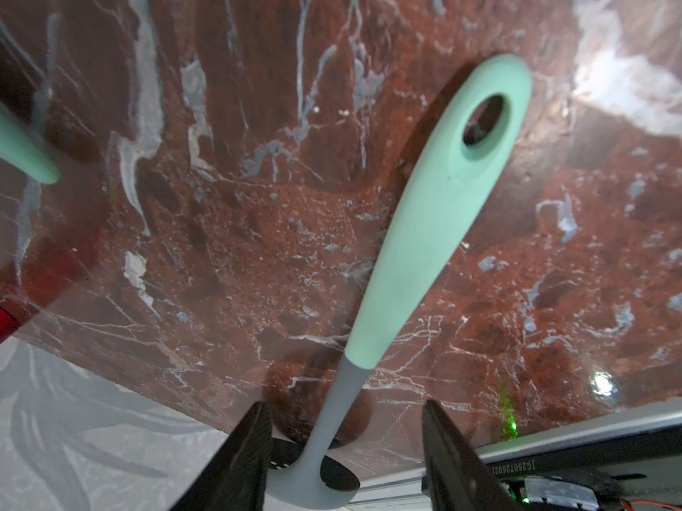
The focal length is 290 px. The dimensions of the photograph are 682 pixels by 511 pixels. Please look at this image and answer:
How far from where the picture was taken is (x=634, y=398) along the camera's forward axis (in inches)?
4.79

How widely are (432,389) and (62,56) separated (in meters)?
0.199

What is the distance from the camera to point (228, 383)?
0.749ft

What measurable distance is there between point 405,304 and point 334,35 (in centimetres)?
7.7

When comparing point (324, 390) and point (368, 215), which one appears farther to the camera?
point (324, 390)

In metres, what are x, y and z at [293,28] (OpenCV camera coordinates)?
(-0.012, -0.053, 0.071)

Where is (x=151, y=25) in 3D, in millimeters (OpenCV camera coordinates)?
(-51, -59, 80)

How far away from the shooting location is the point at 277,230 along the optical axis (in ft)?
0.376

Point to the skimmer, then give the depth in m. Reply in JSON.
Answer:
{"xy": [428, 212], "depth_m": 0.079}

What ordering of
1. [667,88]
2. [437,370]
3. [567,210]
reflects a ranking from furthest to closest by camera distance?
1. [437,370]
2. [567,210]
3. [667,88]

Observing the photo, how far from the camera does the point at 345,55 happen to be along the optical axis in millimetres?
72

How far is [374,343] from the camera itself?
11.2 centimetres

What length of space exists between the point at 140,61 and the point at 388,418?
21.3 centimetres

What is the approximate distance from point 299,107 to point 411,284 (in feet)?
0.202

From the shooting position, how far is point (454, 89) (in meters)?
0.070

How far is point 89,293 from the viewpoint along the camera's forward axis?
19.2cm

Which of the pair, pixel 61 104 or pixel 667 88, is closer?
pixel 667 88

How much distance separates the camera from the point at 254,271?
0.440ft
